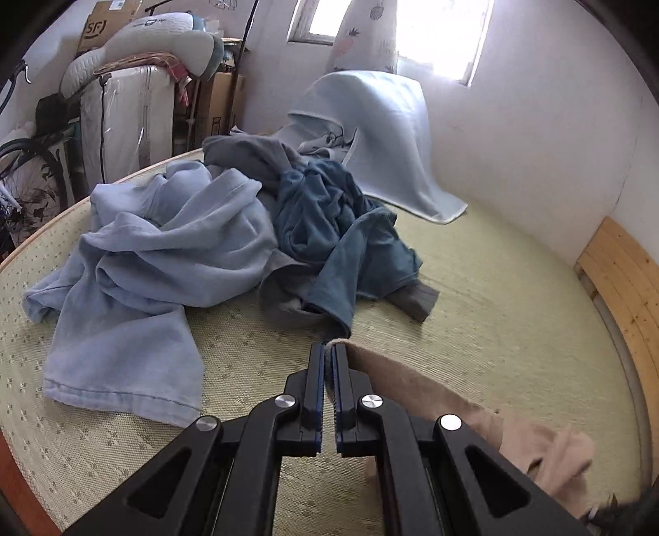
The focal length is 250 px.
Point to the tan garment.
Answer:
[416, 392]

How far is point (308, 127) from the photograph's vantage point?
32.51 inches

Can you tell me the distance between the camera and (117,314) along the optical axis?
0.711 ft

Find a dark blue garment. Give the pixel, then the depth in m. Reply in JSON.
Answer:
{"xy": [330, 223], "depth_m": 0.324}

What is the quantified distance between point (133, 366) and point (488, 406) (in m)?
0.421

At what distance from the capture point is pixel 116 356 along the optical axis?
175mm

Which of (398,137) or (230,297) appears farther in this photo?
(398,137)

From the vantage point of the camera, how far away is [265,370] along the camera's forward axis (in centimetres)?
24.7

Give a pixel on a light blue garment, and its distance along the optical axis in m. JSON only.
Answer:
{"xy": [157, 256], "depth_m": 0.212}

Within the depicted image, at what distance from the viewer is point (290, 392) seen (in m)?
0.087

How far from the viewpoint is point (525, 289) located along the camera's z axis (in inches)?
21.37

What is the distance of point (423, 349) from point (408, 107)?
83.8 centimetres

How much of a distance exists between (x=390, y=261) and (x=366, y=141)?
25.14 inches

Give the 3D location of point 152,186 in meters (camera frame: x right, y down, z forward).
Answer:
(-0.222, -0.127, 0.253)

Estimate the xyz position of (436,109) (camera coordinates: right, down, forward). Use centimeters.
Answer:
(52.1, -82.0, 88.6)

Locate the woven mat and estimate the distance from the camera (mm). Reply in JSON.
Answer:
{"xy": [494, 297], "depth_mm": 463}

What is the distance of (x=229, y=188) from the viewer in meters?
0.245

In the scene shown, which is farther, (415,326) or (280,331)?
(415,326)

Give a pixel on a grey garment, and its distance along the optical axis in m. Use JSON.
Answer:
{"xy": [247, 155], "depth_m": 0.341}

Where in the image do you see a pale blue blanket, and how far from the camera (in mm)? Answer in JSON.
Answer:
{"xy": [383, 136], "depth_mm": 724}

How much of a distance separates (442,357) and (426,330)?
0.049m

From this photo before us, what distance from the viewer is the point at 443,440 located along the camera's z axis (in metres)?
0.058

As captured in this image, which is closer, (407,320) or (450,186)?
(407,320)
